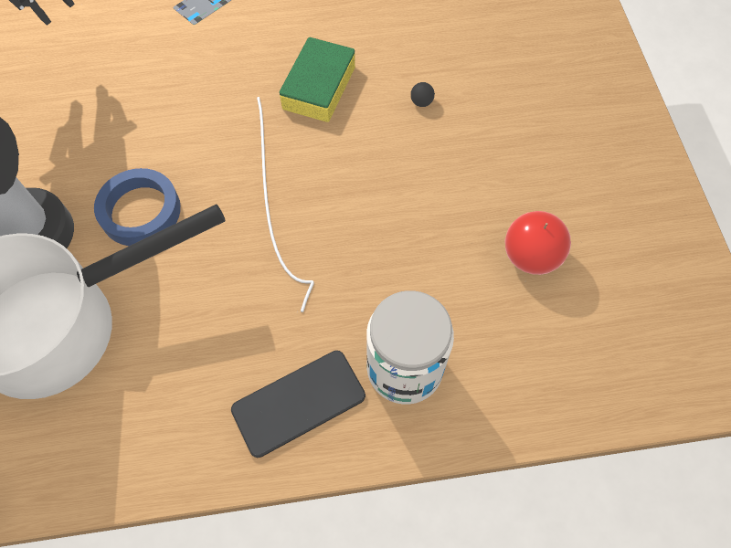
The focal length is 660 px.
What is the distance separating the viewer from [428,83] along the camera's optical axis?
36.45 inches

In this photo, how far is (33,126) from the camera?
3.065 feet

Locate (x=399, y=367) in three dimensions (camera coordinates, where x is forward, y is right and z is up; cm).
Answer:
(64.5, 3.4, -9.2)

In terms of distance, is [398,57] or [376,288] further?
[398,57]

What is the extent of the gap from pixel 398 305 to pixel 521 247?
19.9 cm

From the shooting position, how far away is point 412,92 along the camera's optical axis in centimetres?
92.5

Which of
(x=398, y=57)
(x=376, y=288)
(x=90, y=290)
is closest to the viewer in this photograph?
(x=90, y=290)

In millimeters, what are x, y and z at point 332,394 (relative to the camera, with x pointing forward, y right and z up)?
(753, -38, -138)

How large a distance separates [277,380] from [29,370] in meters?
0.261

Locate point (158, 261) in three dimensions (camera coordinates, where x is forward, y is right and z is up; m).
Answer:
(0.838, -0.265, 0.016)

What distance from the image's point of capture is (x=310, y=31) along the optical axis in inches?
39.84

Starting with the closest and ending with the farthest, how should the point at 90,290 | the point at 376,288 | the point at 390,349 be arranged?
1. the point at 390,349
2. the point at 90,290
3. the point at 376,288

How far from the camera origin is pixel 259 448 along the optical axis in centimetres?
72.6

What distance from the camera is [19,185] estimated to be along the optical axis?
76.7 centimetres

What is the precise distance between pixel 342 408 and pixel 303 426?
1.87 inches

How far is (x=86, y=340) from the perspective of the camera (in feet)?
2.412

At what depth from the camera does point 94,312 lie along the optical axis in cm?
74.4

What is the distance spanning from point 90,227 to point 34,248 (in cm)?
9.7

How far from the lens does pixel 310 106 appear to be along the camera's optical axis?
35.98 inches

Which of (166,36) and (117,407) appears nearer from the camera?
(117,407)

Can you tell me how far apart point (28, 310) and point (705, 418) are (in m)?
0.812

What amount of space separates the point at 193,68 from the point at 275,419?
0.551 metres

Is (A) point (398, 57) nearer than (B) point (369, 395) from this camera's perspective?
No
